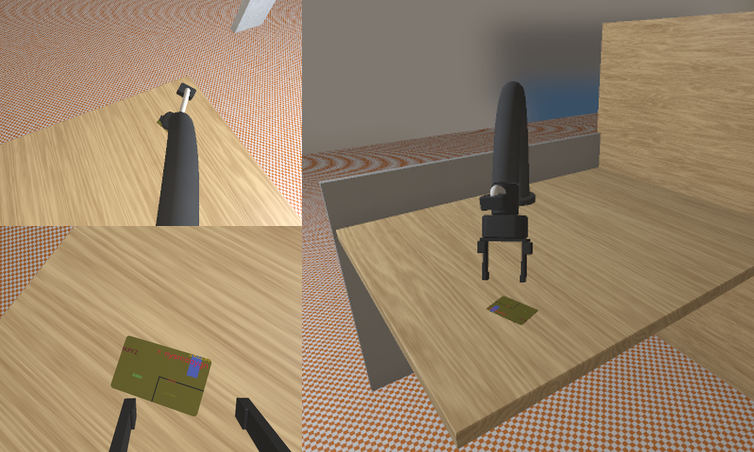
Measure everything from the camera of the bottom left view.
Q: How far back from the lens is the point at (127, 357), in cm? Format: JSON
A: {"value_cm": 20.7}
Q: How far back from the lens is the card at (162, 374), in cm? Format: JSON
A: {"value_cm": 19.9}
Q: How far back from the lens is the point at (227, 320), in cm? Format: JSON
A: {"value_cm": 19.9}
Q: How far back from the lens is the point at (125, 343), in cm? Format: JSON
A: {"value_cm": 20.9}
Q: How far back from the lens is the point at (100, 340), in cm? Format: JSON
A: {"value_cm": 21.5}
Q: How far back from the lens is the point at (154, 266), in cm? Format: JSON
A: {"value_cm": 21.9}
